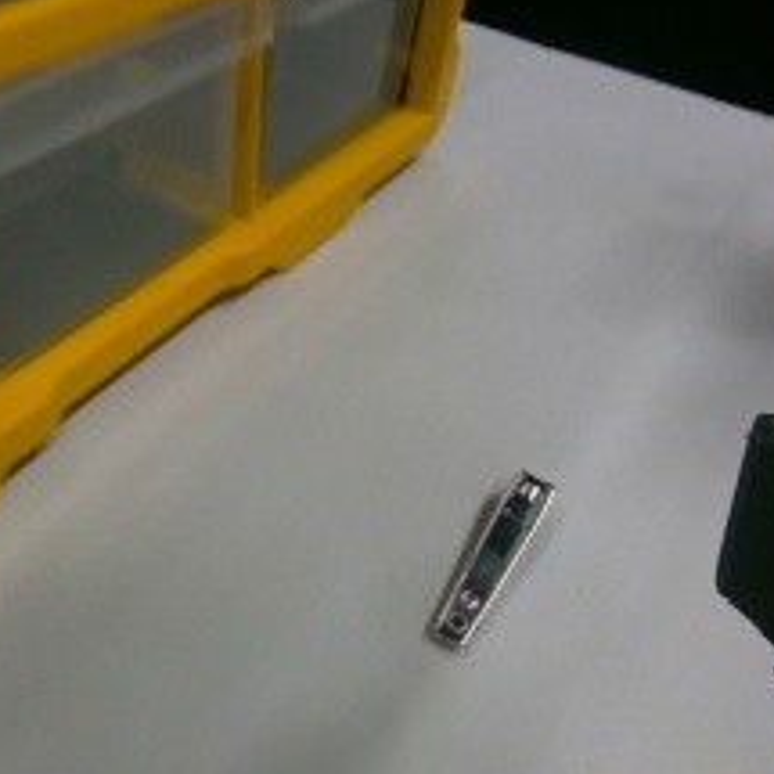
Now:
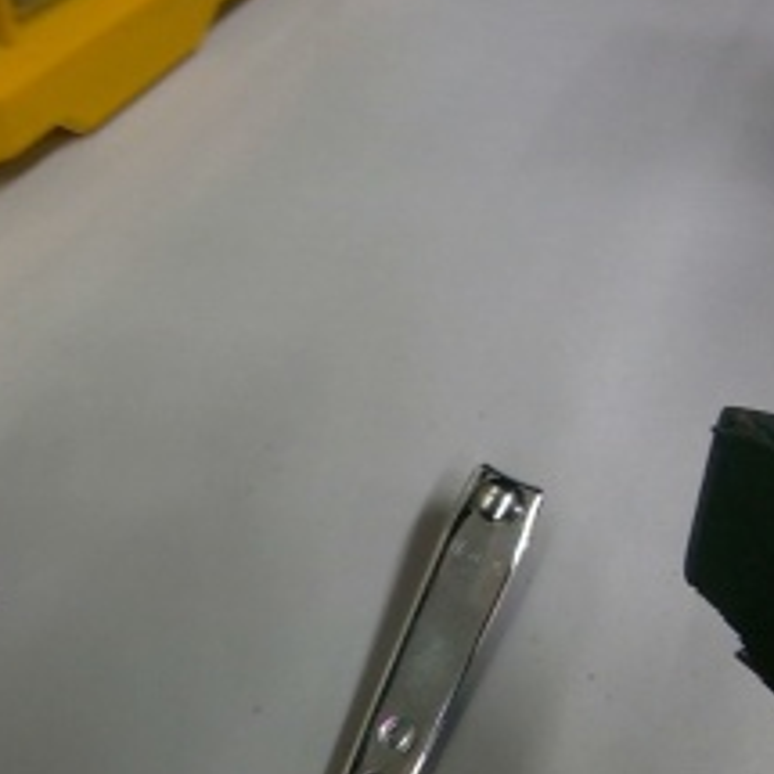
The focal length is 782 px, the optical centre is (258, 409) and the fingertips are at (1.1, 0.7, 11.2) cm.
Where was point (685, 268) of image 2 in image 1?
[666, 378]
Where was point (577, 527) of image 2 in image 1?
[579, 515]
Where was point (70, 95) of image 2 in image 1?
[279, 249]
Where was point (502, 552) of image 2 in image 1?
[531, 517]
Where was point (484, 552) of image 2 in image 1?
[522, 517]
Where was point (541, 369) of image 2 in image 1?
[563, 427]
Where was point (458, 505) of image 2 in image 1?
[507, 492]
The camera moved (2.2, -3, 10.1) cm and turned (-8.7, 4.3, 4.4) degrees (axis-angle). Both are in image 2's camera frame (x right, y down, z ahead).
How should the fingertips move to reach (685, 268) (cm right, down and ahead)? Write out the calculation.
In image 1: (666, 378)
Lens distortion: small
Without the rotation = (666, 378) rotated by (8.7, -4.3, -4.4) degrees = (593, 232)
Disparity in x = 593 − 685 = -92 px
Pixels from centre = 593 − 258 = 335 px
Depth = (focal length × move right − pixels from centre × move ahead) / disparity = (782 × 2.2 − 335 × 10.1) / (-92) = (1720.4 − 3383.5) / (-92) = -1663.1 / (-92) = 18.1 cm
Right of the camera = (x − centre x) × depth / focal length = (685 − 258) × 18.1 / 782 = 9.9 cm
Down from the camera = (y − centre y) × depth / focal length = (268 − 409) × 18.1 / 782 = -3.3 cm
From the fingertips = (right, down, depth) − fingertips = (9.9, -3.3, 18.1) − (1.1, 0.7, 11.2) = (8.8, -4.0, 6.9) cm
Between the fingers? no
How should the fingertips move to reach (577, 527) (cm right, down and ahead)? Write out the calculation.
In image 1: (579, 515)
Lens distortion: small
Without the rotation = (579, 515) rotated by (8.7, -4.3, -4.4) degrees = (513, 373)
Disparity in y = 373 − 527 = -154 px
Pixels from centre = 373 − 409 = -36 px
Depth = (focal length × move down − pixels from centre × move ahead) / disparity = (782 × (-3) − (-36) × 10.1) / (-154) = (-2346 − (-363.6)) / (-154) = -1982.4 / (-154) = 12.9 cm
Right of the camera = (x − centre x) × depth / focal length = (577 − 258) × 12.9 / 782 = 5.3 cm
Down from the camera = (y − centre y) × depth / focal length = (527 − 409) × 12.9 / 782 = 1.9 cm
From the fingertips = (right, down, depth) − fingertips = (5.3, 1.9, 12.9) − (1.1, 0.7, 11.2) = (4.2, 1.2, 1.7) cm
Between the fingers? maybe
